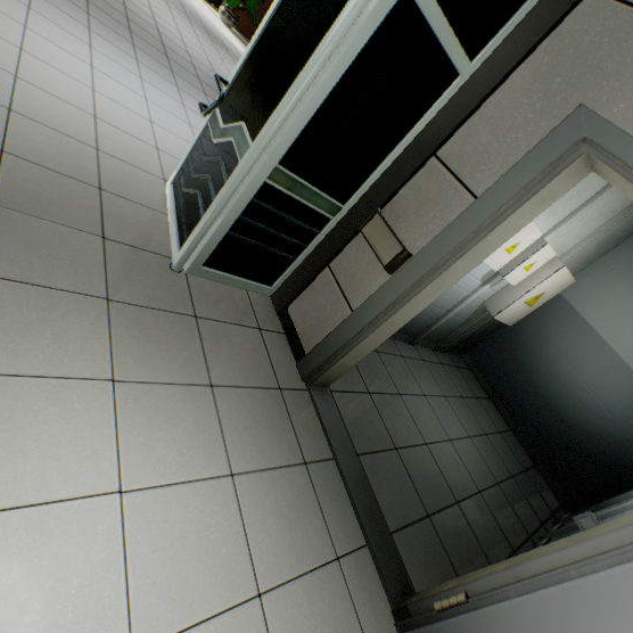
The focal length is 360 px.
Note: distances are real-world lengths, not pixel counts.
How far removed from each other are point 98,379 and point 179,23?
8383 mm

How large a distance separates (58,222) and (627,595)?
3043mm

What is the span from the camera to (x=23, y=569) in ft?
3.74

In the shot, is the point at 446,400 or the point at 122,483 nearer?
the point at 122,483

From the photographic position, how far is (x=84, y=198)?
236cm

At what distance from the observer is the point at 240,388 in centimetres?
218

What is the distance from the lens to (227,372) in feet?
7.20

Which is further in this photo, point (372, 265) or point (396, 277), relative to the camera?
point (372, 265)

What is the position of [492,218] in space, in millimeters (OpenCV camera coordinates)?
(923, -515, 1869)

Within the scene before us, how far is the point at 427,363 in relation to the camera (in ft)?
14.6

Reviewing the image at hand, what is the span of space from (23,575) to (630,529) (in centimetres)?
206

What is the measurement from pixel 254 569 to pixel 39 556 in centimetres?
79

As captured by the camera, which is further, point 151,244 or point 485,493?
point 485,493

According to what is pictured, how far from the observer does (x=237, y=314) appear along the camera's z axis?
2612 millimetres

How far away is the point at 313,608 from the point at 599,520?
301 centimetres

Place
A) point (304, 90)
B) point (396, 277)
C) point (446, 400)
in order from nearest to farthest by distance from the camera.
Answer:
point (304, 90) → point (396, 277) → point (446, 400)

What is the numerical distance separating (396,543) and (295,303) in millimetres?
1752

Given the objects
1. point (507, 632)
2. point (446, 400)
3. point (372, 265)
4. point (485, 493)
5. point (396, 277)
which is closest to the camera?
point (507, 632)

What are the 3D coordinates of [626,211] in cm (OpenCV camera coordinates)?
(330, -112, 374)

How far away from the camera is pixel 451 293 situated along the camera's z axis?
3.87m

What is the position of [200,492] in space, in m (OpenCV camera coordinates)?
(-0.51, 0.78, 1.64)

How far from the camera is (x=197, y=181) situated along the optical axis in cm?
260

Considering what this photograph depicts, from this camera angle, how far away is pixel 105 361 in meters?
1.74
